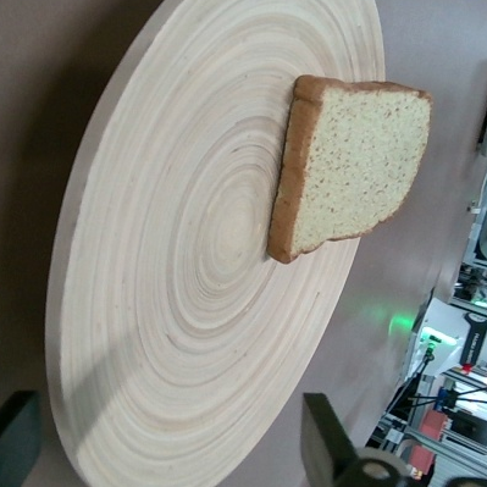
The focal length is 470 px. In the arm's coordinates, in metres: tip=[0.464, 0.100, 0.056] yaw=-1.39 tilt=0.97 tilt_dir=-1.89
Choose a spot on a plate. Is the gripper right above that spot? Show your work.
Plate: pixel (173, 294)
Going straight down, the gripper lands at: (108, 364)
Offset right in the image ≈ 0.057 m
Offset up in the image ≈ -0.008 m (measured in the arm's xy plane; from this camera angle, the point appears above the landing spot)
Image right, in the arm's axes = (cos(yaw), sin(yaw)) = (cos(-1.39), sin(-1.39)) = (0.180, -0.984)
Image up, in the arm's axes = (-sin(yaw), cos(yaw)) = (0.984, 0.180)
Move = offset right * image right + offset up * image up = 0.057 * (0.180, -0.984) + (-0.008) * (0.984, 0.180) = (0.002, -0.058) m
New position = tip + move = (0.464, 0.100) + (0.002, -0.058) = (0.466, 0.042) m
Distance to move = sqrt(0.002^2 + (-0.058)^2) = 0.058 m
Lined up (within 0.02 m)? 0.058 >= 0.02, so no
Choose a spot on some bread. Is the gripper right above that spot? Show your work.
Bread: pixel (350, 166)
Going straight down, the gripper lands at: (108, 364)
Offset right in the image ≈ 0.200 m
Offset up in the image ≈ 0.020 m
Image right, in the arm's axes = (cos(yaw), sin(yaw)) = (cos(-1.39), sin(-1.39)) = (0.180, -0.984)
Image up, in the arm's axes = (-sin(yaw), cos(yaw)) = (0.984, 0.180)
Move = offset right * image right + offset up * image up = 0.200 * (0.180, -0.984) + 0.020 * (0.984, 0.180) = (0.056, -0.193) m
New position = tip + move = (0.464, 0.100) + (0.056, -0.193) = (0.520, -0.093) m
Distance to move = sqrt(0.056^2 + (-0.193)^2) = 0.201 m
Lined up (within 0.02 m)? 0.201 >= 0.02, so no
